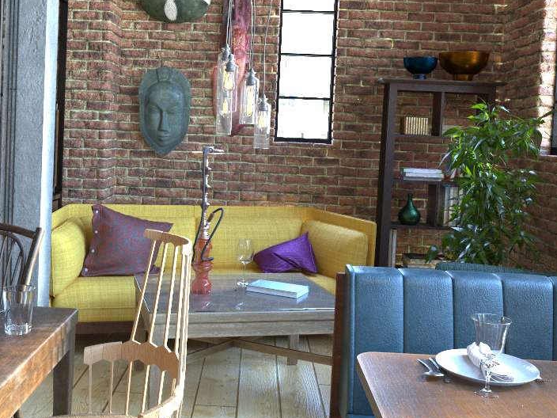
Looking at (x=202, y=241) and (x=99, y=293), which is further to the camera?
(x=99, y=293)

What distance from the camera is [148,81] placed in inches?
188

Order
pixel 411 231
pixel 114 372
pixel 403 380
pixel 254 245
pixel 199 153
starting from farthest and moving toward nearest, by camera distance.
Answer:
1. pixel 411 231
2. pixel 254 245
3. pixel 114 372
4. pixel 199 153
5. pixel 403 380

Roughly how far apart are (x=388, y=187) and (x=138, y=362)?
1.98 metres

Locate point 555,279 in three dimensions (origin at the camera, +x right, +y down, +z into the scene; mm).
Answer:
(965, 243, 2528)

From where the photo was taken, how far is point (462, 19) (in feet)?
16.0

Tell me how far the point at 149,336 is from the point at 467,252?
7.24 feet

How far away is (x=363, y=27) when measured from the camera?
192 inches

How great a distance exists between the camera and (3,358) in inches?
66.2

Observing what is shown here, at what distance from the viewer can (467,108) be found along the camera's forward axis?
4956 mm

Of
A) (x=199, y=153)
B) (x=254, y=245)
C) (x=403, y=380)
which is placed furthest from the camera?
(x=254, y=245)

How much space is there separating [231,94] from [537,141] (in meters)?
1.66

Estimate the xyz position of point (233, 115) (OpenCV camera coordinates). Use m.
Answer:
(-0.32, -0.65, 4.85)

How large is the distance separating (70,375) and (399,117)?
133 inches

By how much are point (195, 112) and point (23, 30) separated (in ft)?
5.63

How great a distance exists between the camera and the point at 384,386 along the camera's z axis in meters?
1.84

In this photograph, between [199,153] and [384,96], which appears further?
[384,96]

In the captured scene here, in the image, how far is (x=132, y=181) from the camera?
4.94 metres

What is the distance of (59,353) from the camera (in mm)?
2006

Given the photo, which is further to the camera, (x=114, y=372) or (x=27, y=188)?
(x=114, y=372)

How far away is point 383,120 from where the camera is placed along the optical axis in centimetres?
483

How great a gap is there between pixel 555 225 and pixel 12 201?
9.59 feet

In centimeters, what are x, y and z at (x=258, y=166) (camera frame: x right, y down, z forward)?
(-15, -30, 495)
